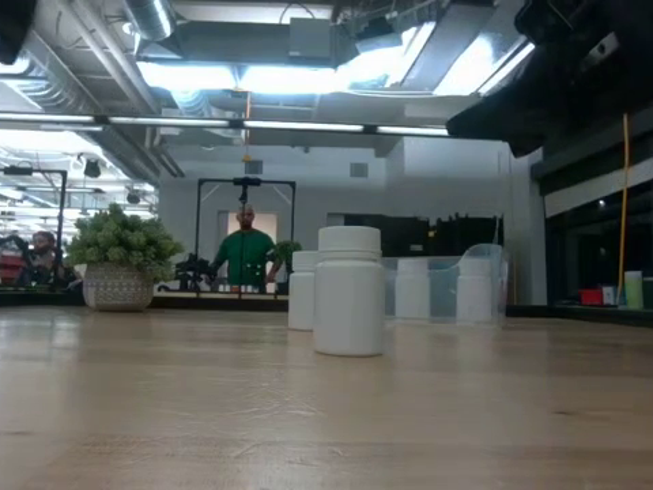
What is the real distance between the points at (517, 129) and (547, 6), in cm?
9.5
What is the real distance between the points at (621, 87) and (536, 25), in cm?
12.6
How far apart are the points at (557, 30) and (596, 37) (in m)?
0.033
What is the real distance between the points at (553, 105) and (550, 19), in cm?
7.6
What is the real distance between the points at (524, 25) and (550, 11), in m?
0.033
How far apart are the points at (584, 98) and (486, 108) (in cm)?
6.2
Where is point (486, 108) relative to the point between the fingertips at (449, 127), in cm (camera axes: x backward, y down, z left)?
1.5, -1.0, -2.2
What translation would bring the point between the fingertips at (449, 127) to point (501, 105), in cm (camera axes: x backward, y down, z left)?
1.8, -1.1, -3.2
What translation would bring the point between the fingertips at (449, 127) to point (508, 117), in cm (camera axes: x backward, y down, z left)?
2.1, -0.2, -3.6
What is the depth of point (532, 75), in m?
0.322
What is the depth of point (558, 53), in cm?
35.2
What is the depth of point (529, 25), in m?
0.359
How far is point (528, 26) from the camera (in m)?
0.362
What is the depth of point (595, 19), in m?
0.286
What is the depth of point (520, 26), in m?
0.367
